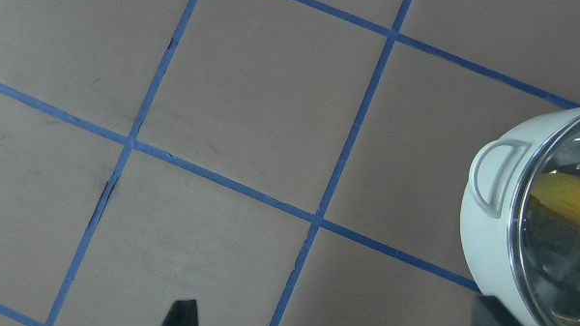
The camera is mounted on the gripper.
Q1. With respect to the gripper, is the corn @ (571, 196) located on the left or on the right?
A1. Right

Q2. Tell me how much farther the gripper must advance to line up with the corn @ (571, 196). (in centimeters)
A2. 26.8 centimeters

